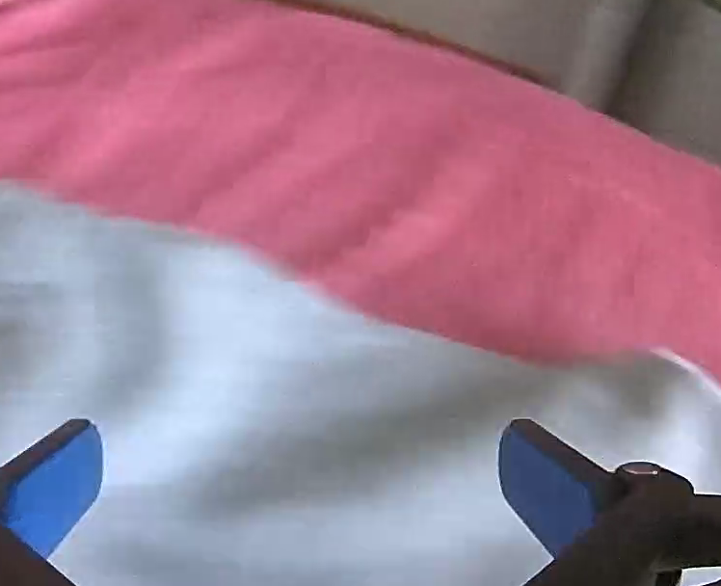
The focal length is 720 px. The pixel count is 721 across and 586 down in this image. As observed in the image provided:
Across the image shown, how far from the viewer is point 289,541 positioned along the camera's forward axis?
0.239m

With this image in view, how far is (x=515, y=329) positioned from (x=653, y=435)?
10.5cm

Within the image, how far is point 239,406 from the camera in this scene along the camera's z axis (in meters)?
0.271

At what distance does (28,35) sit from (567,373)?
1.437ft

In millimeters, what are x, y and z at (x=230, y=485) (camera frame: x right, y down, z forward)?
(-46, 69, 249)

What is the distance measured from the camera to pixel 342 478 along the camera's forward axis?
0.260 metres

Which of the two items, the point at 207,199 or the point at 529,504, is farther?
the point at 207,199

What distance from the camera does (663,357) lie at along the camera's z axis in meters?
0.312

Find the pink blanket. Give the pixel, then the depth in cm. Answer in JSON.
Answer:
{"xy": [200, 120], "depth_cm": 44.2}

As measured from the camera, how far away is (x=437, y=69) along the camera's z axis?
565 millimetres

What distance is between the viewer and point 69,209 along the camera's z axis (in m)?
0.278

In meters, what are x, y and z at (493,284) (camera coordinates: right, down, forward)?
(0.073, -0.004, 0.393)

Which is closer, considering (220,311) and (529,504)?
(529,504)

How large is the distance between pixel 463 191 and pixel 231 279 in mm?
205

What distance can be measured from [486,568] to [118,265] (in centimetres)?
17.9

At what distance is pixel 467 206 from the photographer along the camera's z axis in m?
0.440

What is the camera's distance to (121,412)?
0.242 metres

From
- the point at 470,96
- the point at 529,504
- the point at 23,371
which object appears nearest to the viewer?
the point at 529,504
